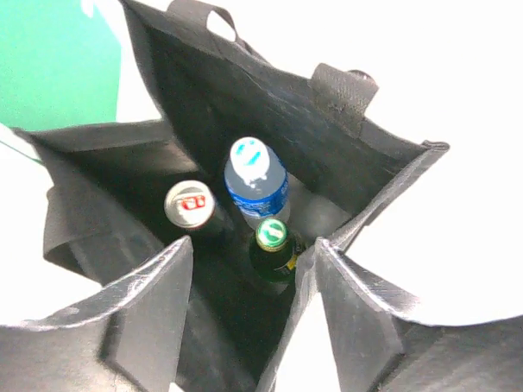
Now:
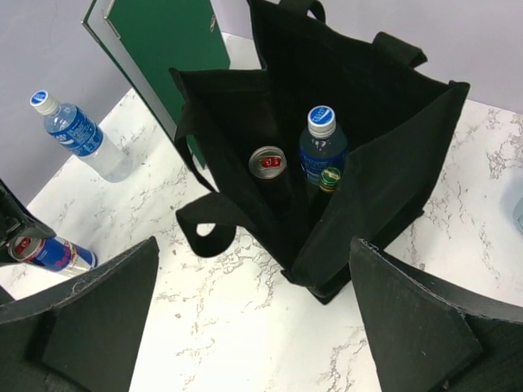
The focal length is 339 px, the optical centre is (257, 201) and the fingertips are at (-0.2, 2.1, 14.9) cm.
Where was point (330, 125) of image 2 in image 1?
[263, 165]
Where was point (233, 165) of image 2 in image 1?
[139, 250]
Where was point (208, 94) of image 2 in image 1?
[83, 152]
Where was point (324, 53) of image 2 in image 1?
[242, 77]
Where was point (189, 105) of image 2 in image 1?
[58, 191]
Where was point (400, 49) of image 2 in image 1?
[350, 91]
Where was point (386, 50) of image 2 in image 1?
[330, 91]
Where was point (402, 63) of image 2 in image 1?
[355, 109]
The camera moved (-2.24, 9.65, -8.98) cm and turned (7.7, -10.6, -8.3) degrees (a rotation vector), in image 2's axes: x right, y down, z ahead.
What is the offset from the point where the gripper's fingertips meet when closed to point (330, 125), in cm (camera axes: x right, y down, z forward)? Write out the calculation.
In image 1: (263, 165)
Lens distortion: small
Without the rotation = (263, 165) rotated by (-7.7, 10.6, 8.3) degrees = (328, 216)
Shift in y = 216 − 125 = 91 px
Pixels from centre = 216 − 201 = 15 px
Depth = (focal length × move down − pixels from centre × move ahead) ÷ shift = (339 × 9.65 − 15 × (-8.98)) ÷ 91 = (3271.35 − (-134.7)) ÷ 91 = 3406.05 ÷ 91 = 37.4 cm
Right of the camera = (x − centre x) × depth ÷ focal length = (330 − 257) × 37.4 ÷ 339 = 8.1 cm
Down from the camera = (y − centre y) × depth ÷ focal length = (125 − 201) × 37.4 ÷ 339 = -8.4 cm
From the fingertips = (right, down, depth) − fingertips = (8.1, -8.4, 37.4) − (-0.2, 2.1, 14.9) = (8.3, -10.5, 22.5) cm
Is that point where the fingertips would close? no
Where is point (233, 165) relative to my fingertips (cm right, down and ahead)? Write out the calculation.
In image 1: (139, 250)
Lens distortion: small
Without the rotation = (139, 250) rotated by (-7.7, 10.6, 8.3) degrees = (195, 281)
Shift in y = 281 − 165 = 116 px
Pixels from centre = 281 − 201 = 80 px
Depth = (focal length × move down − pixels from centre × move ahead) ÷ shift = (339 × 9.65 − 80 × (-8.98)) ÷ 116 = (3271.35 − (-718.4)) ÷ 116 = 3989.75 ÷ 116 = 34.4 cm
Right of the camera = (x − centre x) × depth ÷ focal length = (233 − 257) × 34.4 ÷ 339 = -2.4 cm
Down from the camera = (y − centre y) × depth ÷ focal length = (165 − 201) × 34.4 ÷ 339 = -3.7 cm
From the fingertips = (right, down, depth) − fingertips = (-2.4, -3.7, 34.4) − (-0.2, 2.1, 14.9) = (-2.2, -5.8, 19.5) cm
Is that point where the fingertips would close? no
